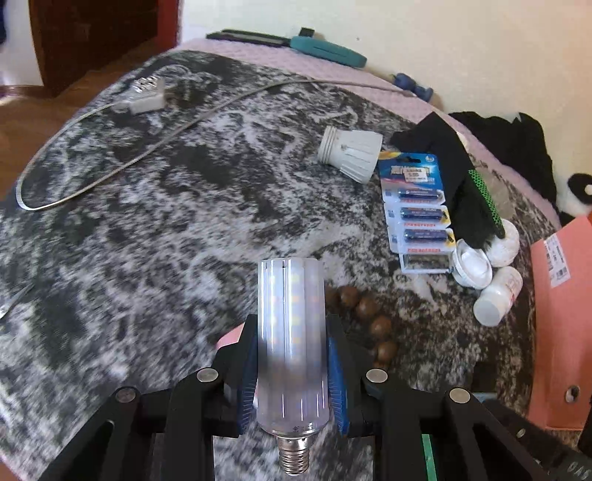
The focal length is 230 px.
(1) Check whether the white pill bottle at (497, 298) lies at a greater depth than the grey mottled cloth at (147, 259). Yes or no?
Solution: Yes.
(2) Figure out whether the long white bulb at (292, 344) or pixel (254, 468) is nearer the camera.
Solution: The long white bulb at (292, 344).
(3) Tell me the distance from the camera to the white lid at (472, 268). (Unit: millimetres) Roughly is fine.
Solution: 240 mm.
(4) The cone-shaped lamp at (352, 154) from the battery pack at (418, 207), distance, in millimetres? Roughly is fine.
Solution: 99 mm.
(5) Which object has the greater depth, pixel (292, 364) or the black glove at (470, 184)?
Solution: The black glove at (470, 184).
(6) how far is it the black glove at (470, 184) to the white lid at (472, 268)
(Unit: millimetres) Roughly is fine.
Solution: 106 mm.
